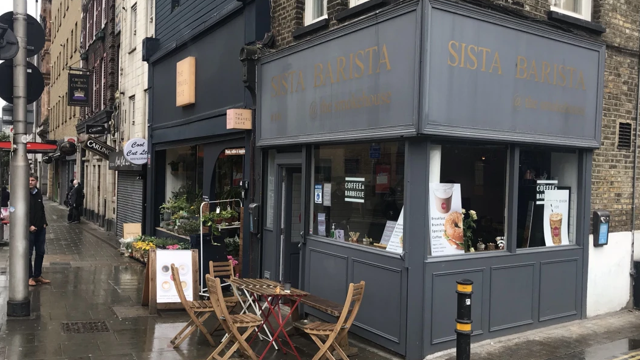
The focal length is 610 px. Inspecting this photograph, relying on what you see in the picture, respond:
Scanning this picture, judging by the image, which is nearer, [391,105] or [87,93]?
[391,105]

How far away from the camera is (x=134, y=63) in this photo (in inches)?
767

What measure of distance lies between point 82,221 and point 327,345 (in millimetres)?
23323

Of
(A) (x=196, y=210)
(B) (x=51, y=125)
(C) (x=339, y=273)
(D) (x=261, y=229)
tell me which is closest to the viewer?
(C) (x=339, y=273)

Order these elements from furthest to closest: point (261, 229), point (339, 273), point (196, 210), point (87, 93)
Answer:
point (87, 93), point (196, 210), point (261, 229), point (339, 273)

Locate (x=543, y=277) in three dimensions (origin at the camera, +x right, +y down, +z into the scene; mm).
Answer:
(2999, 1315, 8064)

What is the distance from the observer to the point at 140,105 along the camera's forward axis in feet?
60.6

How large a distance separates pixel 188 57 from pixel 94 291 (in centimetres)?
533

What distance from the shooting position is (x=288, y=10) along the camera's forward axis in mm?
9714

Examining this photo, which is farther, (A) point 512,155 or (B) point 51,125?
(B) point 51,125

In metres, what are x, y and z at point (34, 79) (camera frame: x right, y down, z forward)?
(-3.99, -1.40, 8.59)

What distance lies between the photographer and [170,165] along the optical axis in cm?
1604

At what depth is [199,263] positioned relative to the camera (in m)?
10.5

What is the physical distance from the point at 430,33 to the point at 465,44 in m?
0.60

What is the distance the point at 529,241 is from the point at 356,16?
382 centimetres

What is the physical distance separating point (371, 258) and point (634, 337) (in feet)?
12.3

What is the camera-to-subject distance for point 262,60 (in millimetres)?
9834

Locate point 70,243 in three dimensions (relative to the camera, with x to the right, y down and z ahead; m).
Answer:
(-7.32, 1.88, 18.00)

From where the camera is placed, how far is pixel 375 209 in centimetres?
767

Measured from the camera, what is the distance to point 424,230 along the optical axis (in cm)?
683

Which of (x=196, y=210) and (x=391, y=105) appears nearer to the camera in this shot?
(x=391, y=105)

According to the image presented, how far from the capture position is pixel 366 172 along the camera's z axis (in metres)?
7.78

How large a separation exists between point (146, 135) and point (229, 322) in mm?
12400
